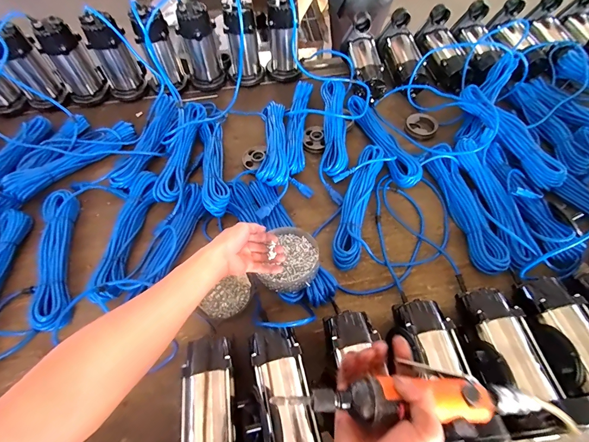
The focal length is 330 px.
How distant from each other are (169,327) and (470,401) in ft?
1.136

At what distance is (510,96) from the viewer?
101.6 centimetres

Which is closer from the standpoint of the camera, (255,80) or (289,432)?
(289,432)

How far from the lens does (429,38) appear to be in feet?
3.677

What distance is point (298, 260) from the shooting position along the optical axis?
0.673 meters

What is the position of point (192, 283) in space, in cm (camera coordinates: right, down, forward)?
(-14.3, 8.8, 46.0)

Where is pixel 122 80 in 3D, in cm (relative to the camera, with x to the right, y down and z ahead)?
(-54.7, -44.8, 104.2)

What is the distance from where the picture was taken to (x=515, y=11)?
3.596 ft

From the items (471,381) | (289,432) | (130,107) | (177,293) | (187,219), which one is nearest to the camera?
(471,381)

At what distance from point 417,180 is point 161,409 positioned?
74.4 centimetres

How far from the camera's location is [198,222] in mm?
810

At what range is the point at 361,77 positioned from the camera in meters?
1.007

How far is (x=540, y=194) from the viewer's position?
77.0 centimetres

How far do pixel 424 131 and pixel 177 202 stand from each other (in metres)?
0.723

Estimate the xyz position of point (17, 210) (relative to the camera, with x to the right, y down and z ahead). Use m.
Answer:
(-0.708, -0.027, 0.835)

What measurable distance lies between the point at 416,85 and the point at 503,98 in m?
0.279

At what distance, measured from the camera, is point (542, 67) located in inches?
42.25

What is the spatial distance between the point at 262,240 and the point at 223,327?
18.5 cm

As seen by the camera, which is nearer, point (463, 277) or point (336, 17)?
point (463, 277)

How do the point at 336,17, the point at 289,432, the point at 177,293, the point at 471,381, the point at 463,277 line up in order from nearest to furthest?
the point at 471,381, the point at 177,293, the point at 289,432, the point at 463,277, the point at 336,17

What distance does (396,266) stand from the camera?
0.729 m

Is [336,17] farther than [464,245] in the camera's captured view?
Yes

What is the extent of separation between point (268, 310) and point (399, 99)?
770 mm
